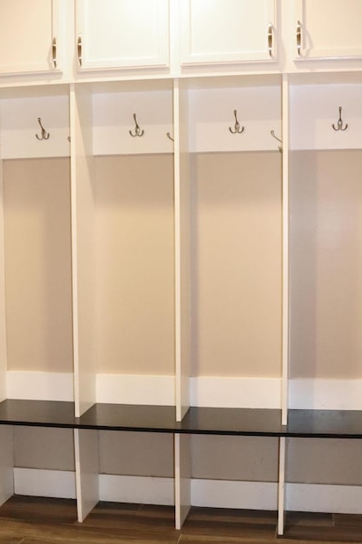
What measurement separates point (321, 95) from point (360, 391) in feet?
4.59

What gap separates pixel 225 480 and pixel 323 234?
130 centimetres

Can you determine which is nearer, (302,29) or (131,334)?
(302,29)

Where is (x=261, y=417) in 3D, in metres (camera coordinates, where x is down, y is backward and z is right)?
(0.67, -3.14, 0.37)

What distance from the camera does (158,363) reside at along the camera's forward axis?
3.42 meters

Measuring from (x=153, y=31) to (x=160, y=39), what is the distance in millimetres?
49

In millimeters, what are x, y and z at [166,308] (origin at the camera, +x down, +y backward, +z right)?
(182, -3407, -70)

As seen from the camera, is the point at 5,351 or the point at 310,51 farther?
the point at 5,351

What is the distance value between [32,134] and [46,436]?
1.57m

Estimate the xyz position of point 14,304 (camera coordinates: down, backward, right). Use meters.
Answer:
(0.17, -3.59, -0.87)

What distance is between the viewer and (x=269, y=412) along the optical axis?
3222mm

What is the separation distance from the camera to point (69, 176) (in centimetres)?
350

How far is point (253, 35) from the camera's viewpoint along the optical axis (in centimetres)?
293

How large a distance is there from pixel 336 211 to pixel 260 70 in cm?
75

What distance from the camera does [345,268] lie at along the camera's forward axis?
3.23m

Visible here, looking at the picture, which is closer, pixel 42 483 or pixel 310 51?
pixel 310 51

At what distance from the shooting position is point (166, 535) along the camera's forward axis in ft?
10.3

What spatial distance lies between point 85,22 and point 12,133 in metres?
0.75

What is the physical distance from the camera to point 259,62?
9.65 ft

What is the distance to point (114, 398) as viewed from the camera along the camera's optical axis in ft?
11.3

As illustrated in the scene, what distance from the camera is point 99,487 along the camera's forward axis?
139 inches
